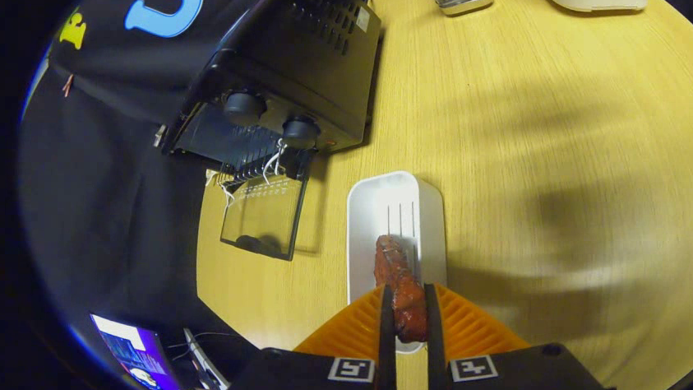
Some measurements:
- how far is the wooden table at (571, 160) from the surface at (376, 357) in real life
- roughly 20.1 centimetres
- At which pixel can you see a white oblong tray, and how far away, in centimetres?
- (395, 201), 23.2 centimetres
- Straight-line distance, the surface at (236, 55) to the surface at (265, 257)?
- roughly 34.6 centimetres
